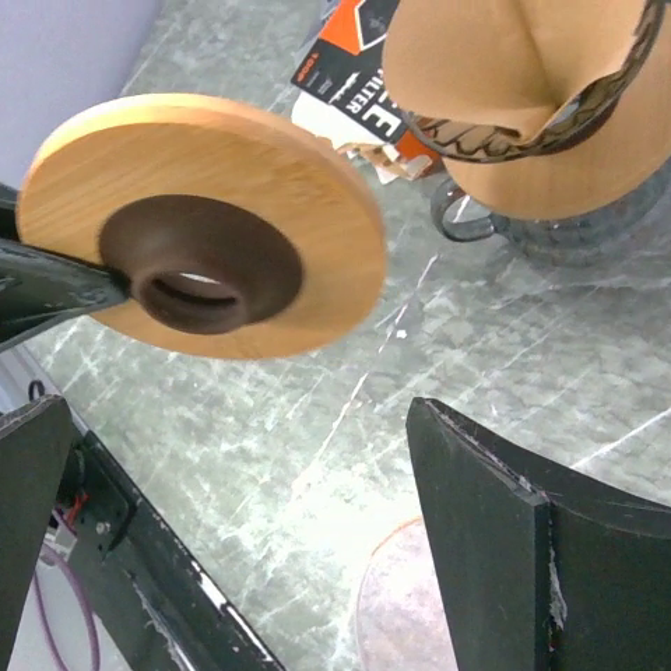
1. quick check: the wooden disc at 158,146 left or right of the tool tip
Looks like left.
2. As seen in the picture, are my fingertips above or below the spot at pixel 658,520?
In the picture, the fingertips are above the spot at pixel 658,520.
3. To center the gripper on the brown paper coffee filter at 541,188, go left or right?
Easy: right.
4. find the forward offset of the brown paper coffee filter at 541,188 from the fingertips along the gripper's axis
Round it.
The brown paper coffee filter at 541,188 is 16cm ahead.
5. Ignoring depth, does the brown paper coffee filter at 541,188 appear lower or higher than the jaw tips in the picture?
In the picture, the brown paper coffee filter at 541,188 appears higher than the jaw tips.
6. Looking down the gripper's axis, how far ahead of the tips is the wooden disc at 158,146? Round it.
Roughly 6cm ahead of the tips.
